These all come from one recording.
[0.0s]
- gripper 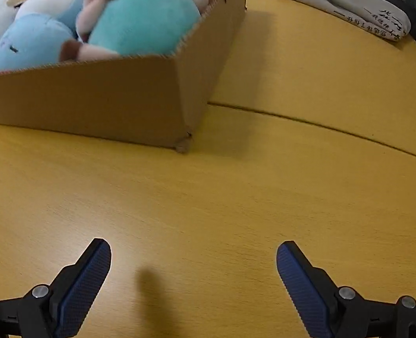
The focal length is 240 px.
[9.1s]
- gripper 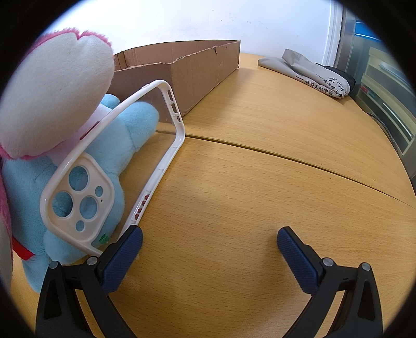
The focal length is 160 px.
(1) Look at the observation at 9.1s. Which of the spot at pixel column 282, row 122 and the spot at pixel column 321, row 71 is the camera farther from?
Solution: the spot at pixel column 321, row 71
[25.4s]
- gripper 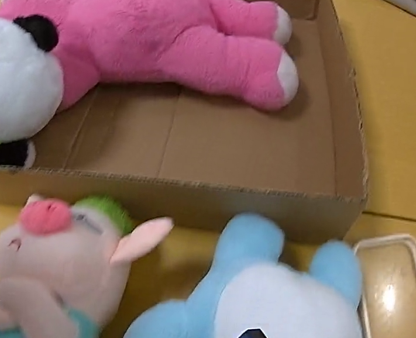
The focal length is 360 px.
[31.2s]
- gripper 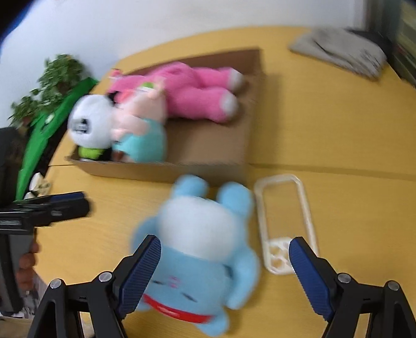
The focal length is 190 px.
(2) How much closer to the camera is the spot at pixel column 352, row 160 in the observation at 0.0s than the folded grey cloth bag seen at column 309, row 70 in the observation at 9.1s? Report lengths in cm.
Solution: 17.7 cm
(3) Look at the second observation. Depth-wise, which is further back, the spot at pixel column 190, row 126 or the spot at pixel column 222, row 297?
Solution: the spot at pixel column 190, row 126
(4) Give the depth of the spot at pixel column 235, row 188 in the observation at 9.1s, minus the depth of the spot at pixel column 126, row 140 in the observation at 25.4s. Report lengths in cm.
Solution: -23.7 cm
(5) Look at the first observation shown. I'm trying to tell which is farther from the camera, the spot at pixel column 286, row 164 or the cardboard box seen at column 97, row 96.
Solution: the spot at pixel column 286, row 164
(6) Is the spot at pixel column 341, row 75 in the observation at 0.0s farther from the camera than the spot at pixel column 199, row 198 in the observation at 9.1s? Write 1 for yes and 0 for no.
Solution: 1
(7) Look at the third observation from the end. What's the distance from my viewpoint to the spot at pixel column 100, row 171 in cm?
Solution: 7.8 cm
